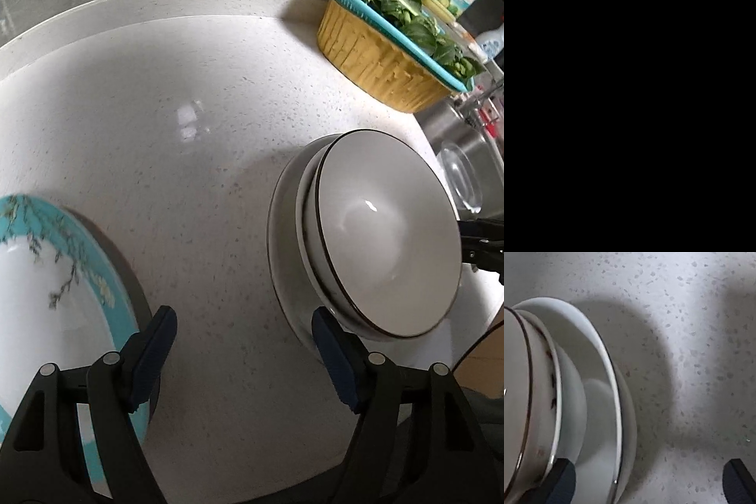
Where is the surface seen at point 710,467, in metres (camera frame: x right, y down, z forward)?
(0.045, 0.051, 0.144)

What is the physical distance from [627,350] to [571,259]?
11.8 centimetres

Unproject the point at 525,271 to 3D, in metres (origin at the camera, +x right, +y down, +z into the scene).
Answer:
(-0.117, -0.118, 0.271)

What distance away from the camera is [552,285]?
0.240 meters

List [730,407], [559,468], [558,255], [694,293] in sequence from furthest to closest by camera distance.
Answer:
[558,255]
[694,293]
[730,407]
[559,468]

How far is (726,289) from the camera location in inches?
6.23

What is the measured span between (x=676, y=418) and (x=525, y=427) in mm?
92

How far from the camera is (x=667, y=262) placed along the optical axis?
0.183 m

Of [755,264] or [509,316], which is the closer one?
[509,316]

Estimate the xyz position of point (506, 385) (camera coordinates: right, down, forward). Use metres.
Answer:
(-0.052, 0.003, 0.108)

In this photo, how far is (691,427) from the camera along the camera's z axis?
0.506ft

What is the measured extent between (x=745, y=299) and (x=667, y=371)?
67 mm

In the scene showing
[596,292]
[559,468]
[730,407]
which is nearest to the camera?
[559,468]

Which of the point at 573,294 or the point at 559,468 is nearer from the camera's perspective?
the point at 559,468

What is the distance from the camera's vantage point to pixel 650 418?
16.8cm

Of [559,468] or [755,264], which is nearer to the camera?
[559,468]

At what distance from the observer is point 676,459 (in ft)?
0.508

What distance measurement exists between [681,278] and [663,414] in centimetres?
9.2

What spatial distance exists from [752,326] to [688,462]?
89 millimetres

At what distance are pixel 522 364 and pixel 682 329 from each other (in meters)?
0.102

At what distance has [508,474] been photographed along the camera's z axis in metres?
0.097

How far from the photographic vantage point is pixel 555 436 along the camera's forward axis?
104 millimetres

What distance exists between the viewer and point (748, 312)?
149mm
